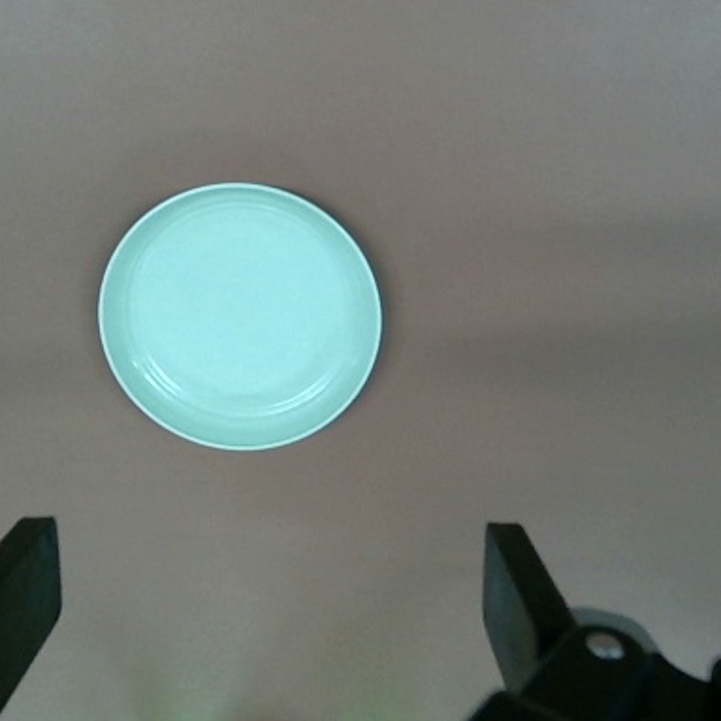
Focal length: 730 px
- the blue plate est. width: 19.8 centimetres
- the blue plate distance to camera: 52.9 centimetres
